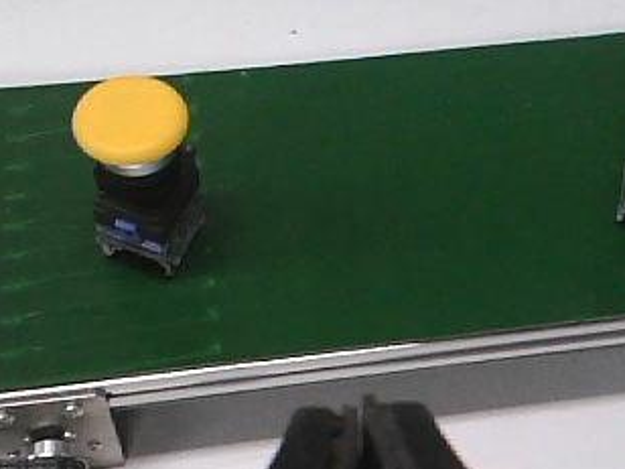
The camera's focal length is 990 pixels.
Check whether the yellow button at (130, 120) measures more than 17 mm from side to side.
Yes.
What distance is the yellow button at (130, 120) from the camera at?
Around 33.5 cm.
